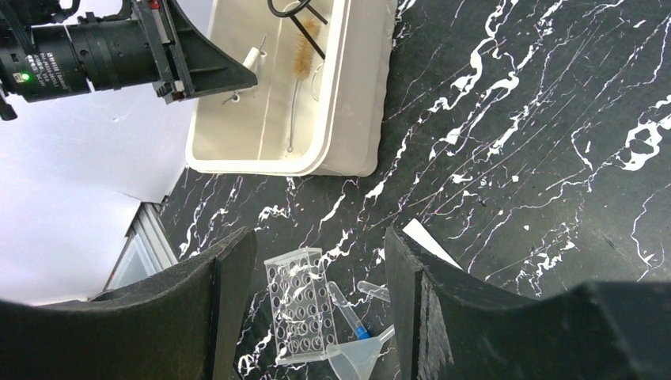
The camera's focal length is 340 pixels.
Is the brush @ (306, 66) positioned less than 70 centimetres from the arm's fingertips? yep
